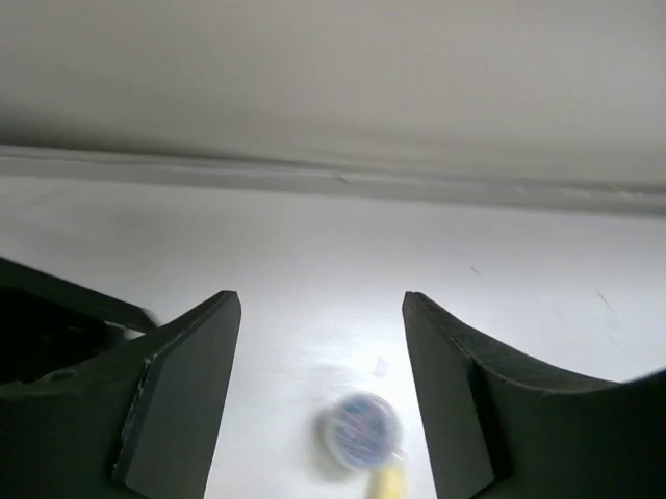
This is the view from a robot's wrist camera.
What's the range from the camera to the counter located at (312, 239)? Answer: 44.6 cm.
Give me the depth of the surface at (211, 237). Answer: 42.5 cm.
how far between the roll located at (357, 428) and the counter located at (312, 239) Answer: 20.0 cm.
